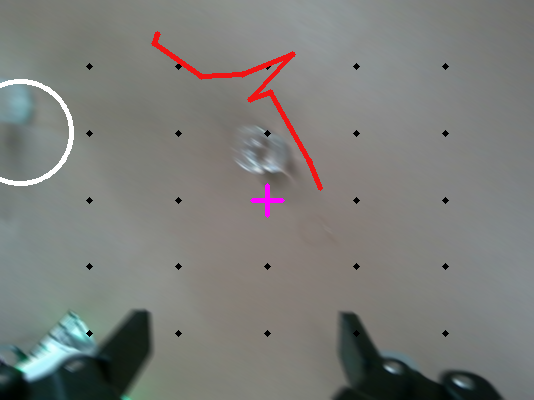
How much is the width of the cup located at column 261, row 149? about 5.4 centimetres
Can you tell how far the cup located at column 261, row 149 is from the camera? about 41.0 centimetres
